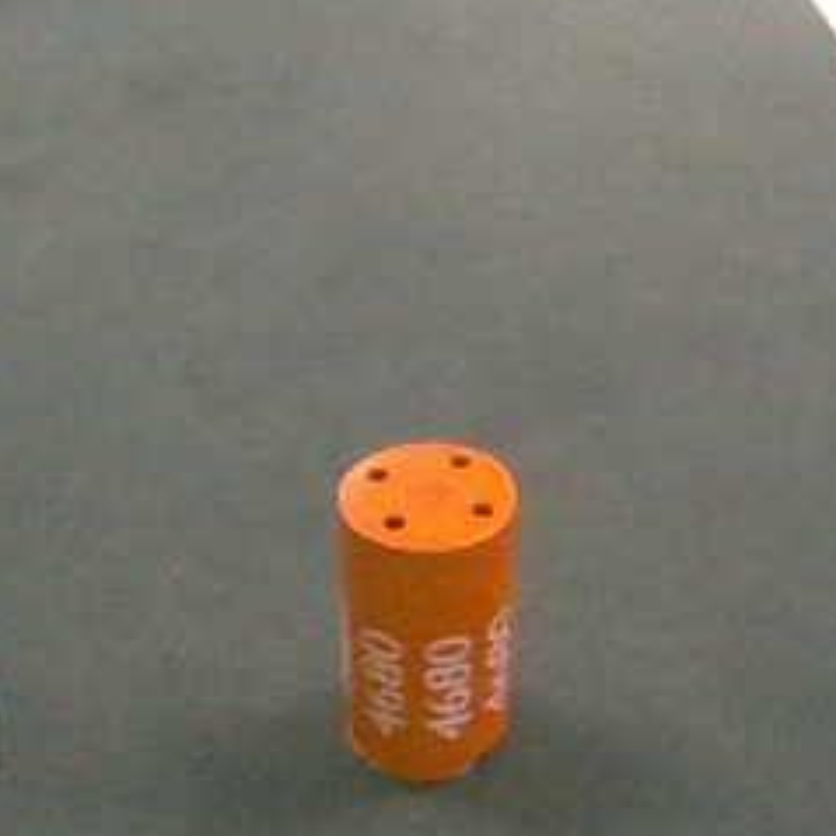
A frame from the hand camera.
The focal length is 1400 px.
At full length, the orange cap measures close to 90 mm.
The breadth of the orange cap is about 42 mm.
